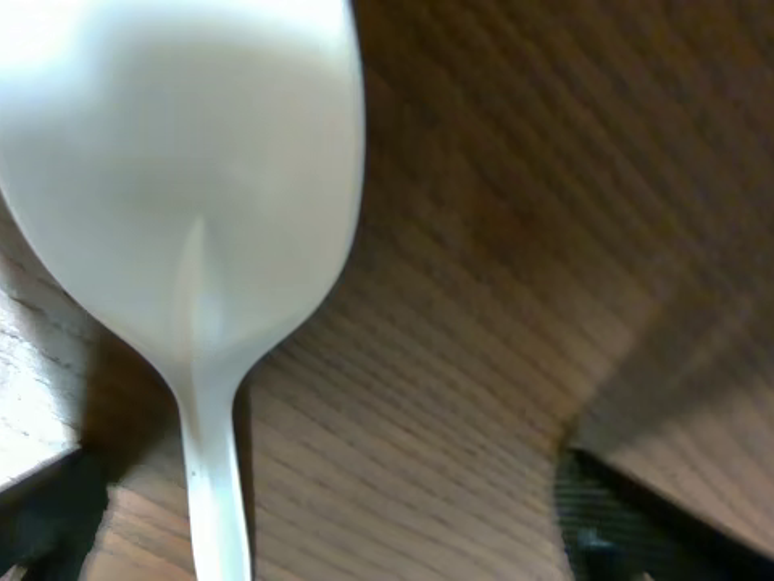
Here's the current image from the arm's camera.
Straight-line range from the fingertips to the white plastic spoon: 0.069 meters.
